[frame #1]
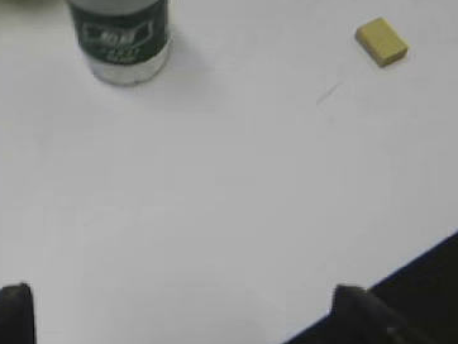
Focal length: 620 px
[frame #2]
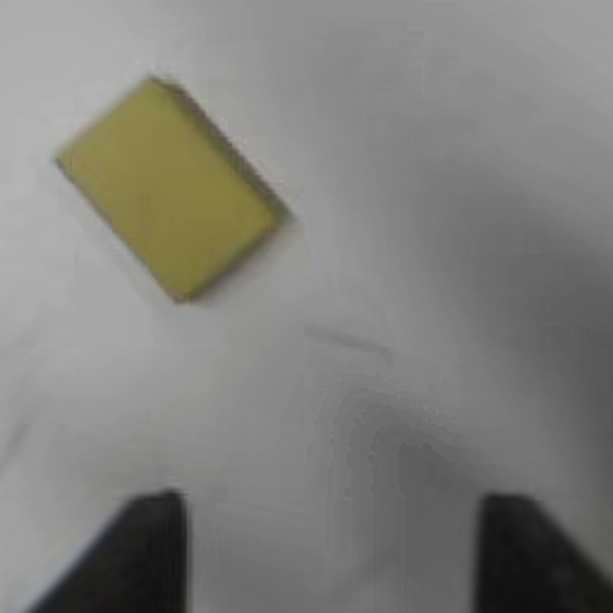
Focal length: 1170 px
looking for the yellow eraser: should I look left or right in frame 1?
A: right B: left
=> A
